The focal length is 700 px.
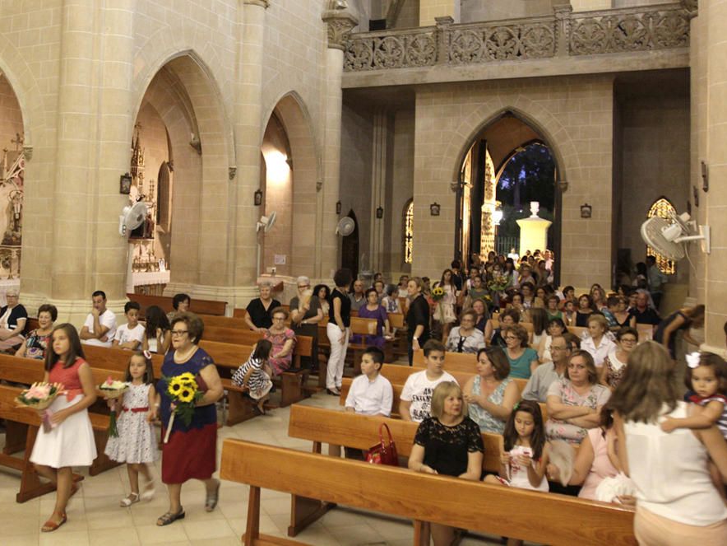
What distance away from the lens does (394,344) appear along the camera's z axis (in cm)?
1318

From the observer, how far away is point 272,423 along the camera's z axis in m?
8.50

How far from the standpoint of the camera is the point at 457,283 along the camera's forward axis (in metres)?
15.2

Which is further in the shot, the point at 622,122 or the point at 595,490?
the point at 622,122

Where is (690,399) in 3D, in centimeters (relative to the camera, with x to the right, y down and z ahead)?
(165, 64, 352)

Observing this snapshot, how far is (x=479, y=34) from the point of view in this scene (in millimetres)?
17373

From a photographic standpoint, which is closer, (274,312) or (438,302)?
(274,312)

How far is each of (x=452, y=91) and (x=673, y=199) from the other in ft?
21.7

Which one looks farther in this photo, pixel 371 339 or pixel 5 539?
pixel 371 339

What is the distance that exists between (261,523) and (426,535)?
1.73 m

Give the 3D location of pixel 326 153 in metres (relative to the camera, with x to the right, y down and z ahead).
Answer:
(-0.96, -3.08, 18.08)

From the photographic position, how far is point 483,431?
5.29m

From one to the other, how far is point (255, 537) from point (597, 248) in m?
14.0

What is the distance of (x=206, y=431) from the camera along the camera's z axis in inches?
214

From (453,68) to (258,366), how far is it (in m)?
11.7

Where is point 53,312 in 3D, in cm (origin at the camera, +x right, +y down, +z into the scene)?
(-358, 46, 813)

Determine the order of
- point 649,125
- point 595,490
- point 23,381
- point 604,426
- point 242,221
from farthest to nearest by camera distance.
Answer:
point 649,125, point 242,221, point 23,381, point 595,490, point 604,426

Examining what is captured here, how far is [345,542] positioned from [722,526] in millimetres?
3019

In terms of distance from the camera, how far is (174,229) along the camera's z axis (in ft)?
51.1

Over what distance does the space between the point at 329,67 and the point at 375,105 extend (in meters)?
3.10

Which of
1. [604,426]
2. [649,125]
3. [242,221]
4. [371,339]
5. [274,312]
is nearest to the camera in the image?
[604,426]

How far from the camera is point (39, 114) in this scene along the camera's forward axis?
1209 centimetres

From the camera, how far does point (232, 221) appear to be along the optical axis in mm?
14799
